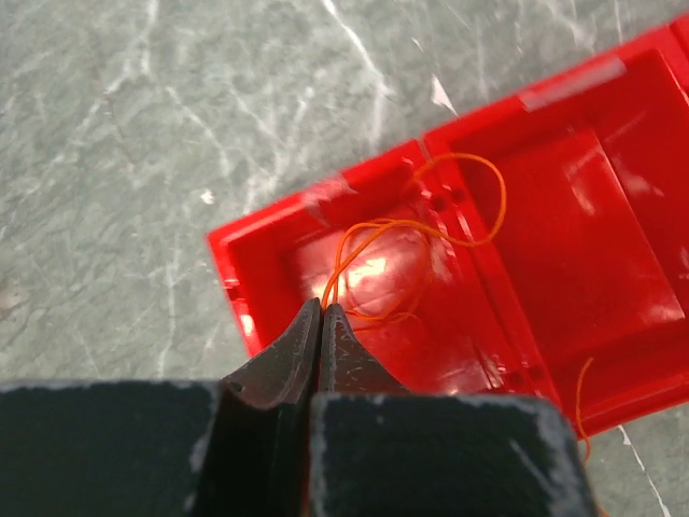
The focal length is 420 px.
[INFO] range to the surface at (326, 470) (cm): 3.0
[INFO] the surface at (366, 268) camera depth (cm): 28.1
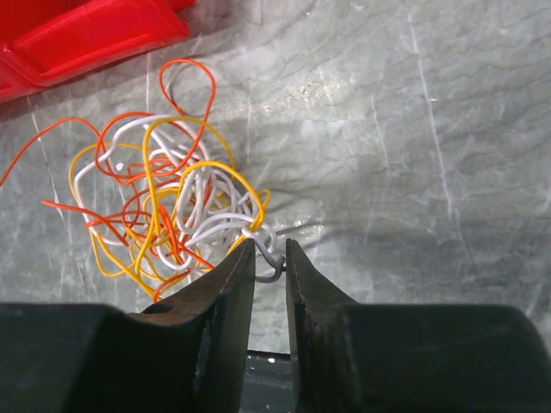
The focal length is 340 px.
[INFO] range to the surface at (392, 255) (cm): 16.6
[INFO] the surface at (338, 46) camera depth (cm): 15.6
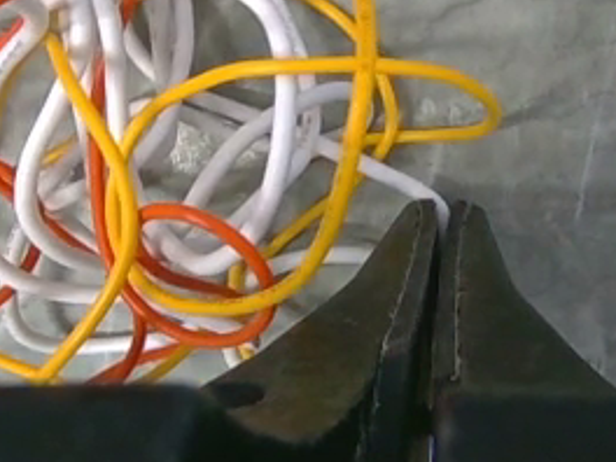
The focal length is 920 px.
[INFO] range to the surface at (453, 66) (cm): 14.0
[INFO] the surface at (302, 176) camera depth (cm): 15.3
